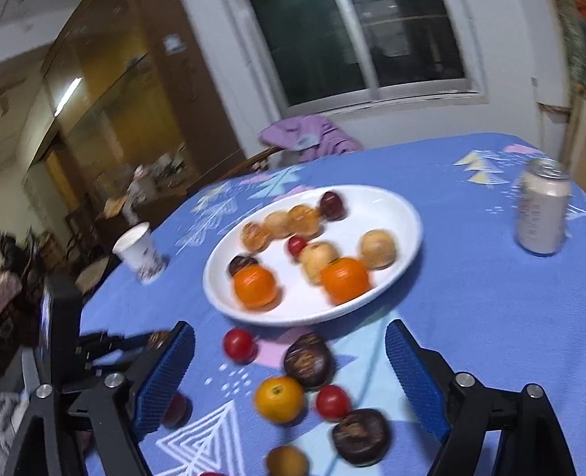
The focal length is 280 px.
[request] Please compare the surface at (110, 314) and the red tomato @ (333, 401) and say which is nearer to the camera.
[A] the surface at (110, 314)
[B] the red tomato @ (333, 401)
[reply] [B] the red tomato @ (333, 401)
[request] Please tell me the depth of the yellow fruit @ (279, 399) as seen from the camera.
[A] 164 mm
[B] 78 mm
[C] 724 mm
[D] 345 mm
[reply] [A] 164 mm
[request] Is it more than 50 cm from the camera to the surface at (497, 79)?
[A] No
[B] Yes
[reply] [B] Yes
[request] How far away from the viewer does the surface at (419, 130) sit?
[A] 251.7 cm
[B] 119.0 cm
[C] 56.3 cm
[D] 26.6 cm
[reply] [B] 119.0 cm
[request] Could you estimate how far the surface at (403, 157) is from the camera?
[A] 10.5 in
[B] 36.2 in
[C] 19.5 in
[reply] [C] 19.5 in
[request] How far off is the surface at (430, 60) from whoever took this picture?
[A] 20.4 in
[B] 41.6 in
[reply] [B] 41.6 in
